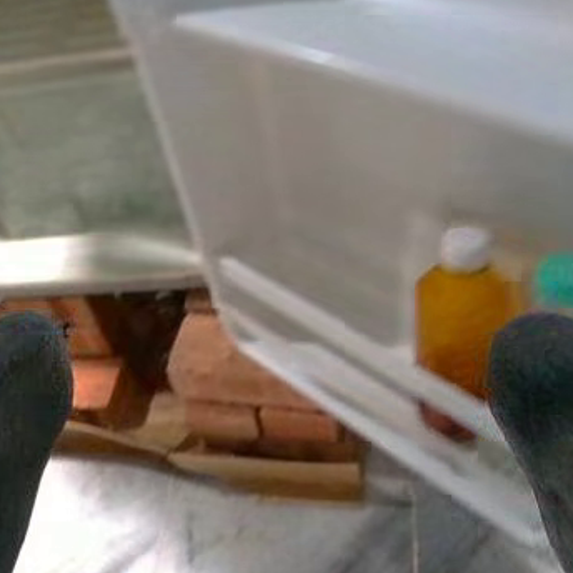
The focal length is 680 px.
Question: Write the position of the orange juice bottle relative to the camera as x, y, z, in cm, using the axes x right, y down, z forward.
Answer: 15.2, -0.5, 45.1

